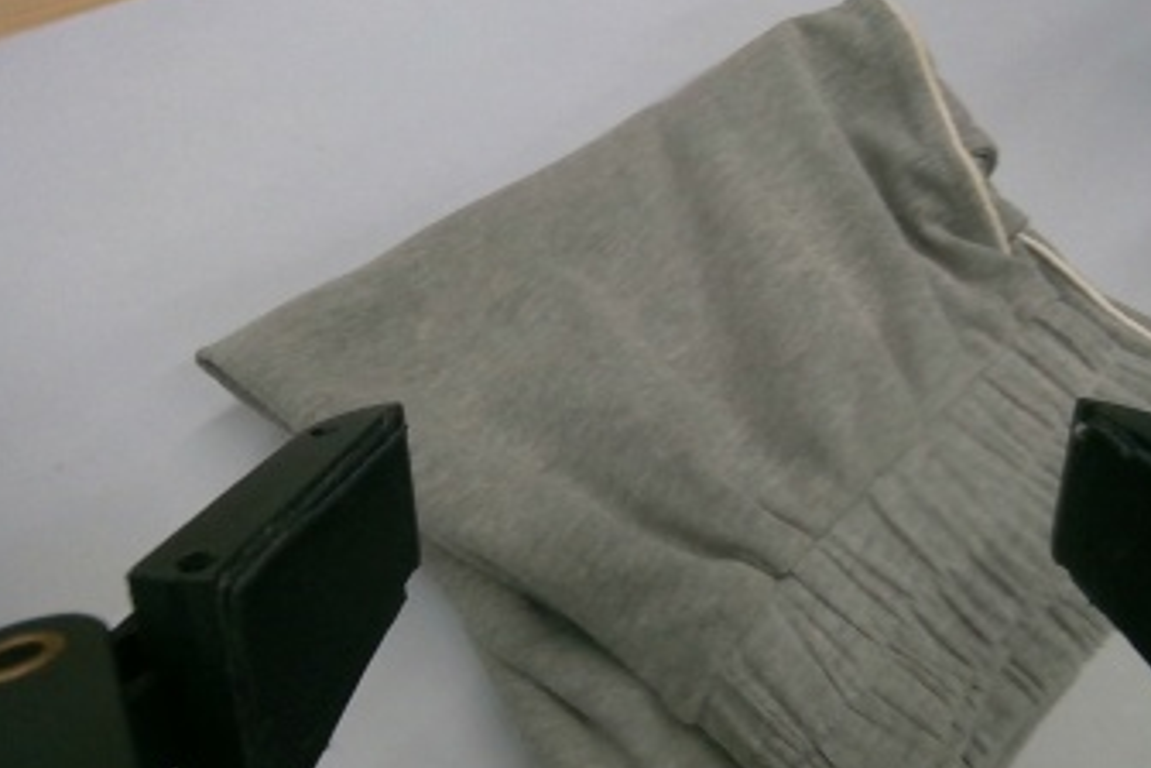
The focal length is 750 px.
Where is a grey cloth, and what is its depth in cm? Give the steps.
Location: (741, 348)
Edge pixels: (554, 167), (1019, 738)
Span in pixels = sqrt((1019 - 554)**2 + (738 - 167)**2) = 736 px
True span ~ 19.2 cm
Depth = focal length * true span / span in pixels = 750 * 19.2 / 736 = 19.6 cm
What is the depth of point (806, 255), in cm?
20.4
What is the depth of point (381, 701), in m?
0.166
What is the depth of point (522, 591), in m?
0.160
